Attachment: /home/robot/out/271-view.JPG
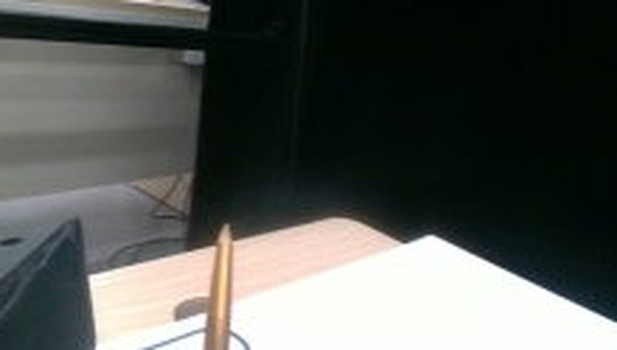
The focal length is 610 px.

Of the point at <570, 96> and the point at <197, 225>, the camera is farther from the point at <197, 225>.
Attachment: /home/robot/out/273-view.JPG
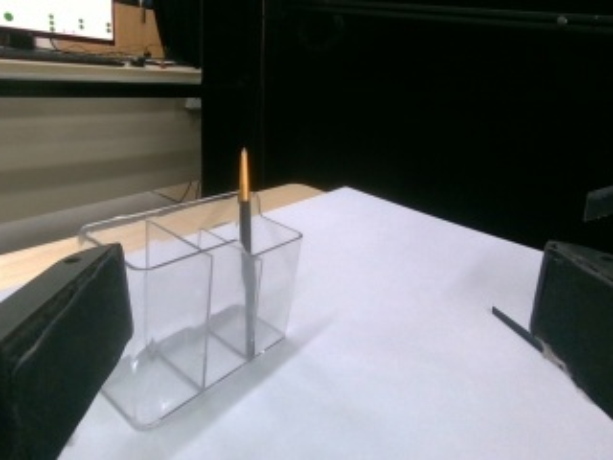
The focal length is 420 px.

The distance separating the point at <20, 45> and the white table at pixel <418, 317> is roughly 5.9 feet.
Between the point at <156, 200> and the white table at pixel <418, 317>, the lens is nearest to the white table at pixel <418, 317>.
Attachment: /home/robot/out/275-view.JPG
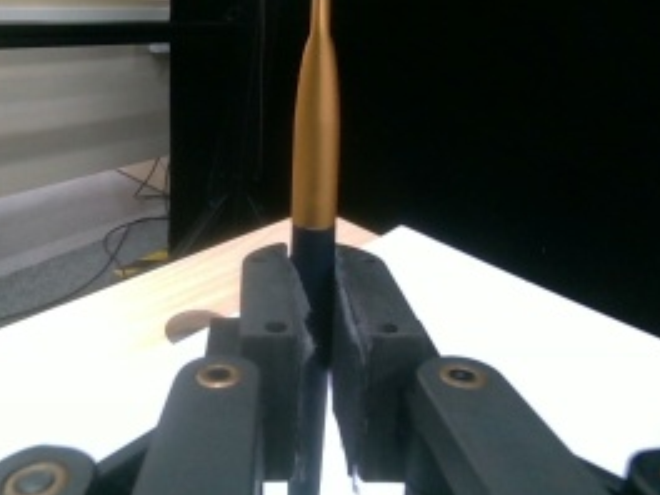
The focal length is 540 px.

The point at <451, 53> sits 3.9 feet from the camera.
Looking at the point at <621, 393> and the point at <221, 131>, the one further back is the point at <221, 131>.
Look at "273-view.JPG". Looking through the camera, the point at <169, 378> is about 0.7 feet away.
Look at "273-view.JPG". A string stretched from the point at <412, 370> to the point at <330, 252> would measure 0.6 feet.
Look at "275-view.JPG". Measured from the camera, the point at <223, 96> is 4.5 feet away.
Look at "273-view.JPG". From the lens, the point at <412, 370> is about 1.0 feet away.
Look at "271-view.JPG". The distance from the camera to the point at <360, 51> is 4.8 feet.
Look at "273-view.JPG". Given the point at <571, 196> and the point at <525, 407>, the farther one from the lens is the point at <571, 196>.
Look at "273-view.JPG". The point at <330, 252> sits 1.5 feet from the camera.
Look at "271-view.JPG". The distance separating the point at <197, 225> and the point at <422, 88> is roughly 2.1 feet.
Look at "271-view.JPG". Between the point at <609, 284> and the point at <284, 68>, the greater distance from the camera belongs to the point at <284, 68>.
